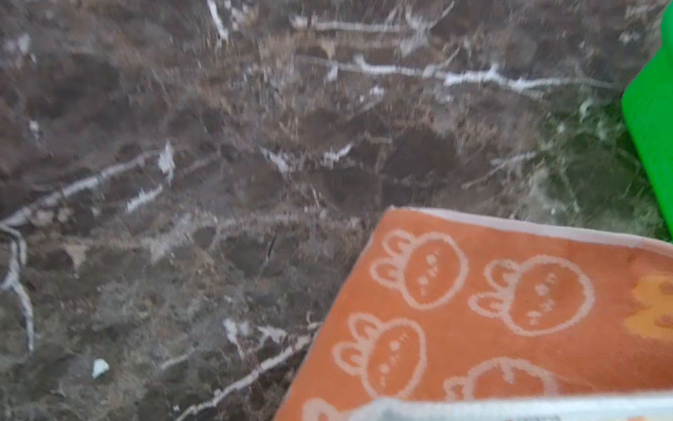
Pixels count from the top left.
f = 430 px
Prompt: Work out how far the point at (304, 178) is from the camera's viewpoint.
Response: 348 mm.

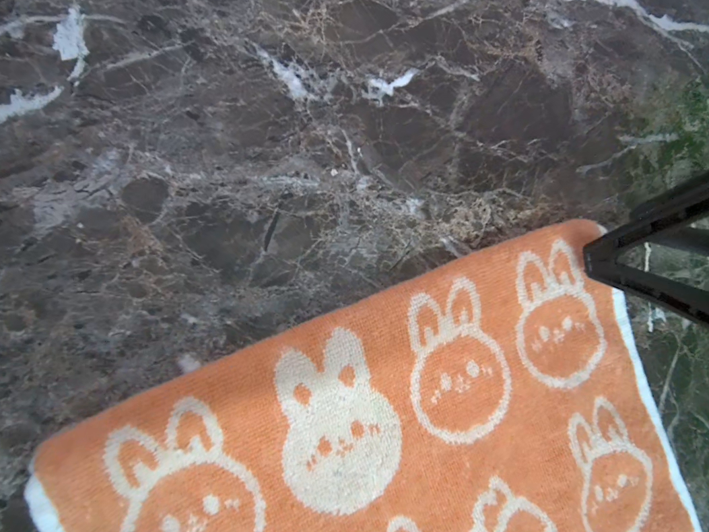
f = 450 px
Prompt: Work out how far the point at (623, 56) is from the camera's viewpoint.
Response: 274 mm.

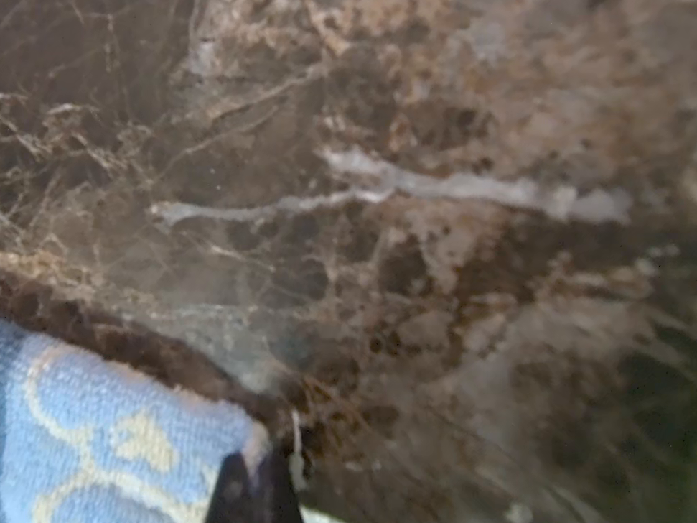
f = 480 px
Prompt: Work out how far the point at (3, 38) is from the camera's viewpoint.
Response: 91 mm.

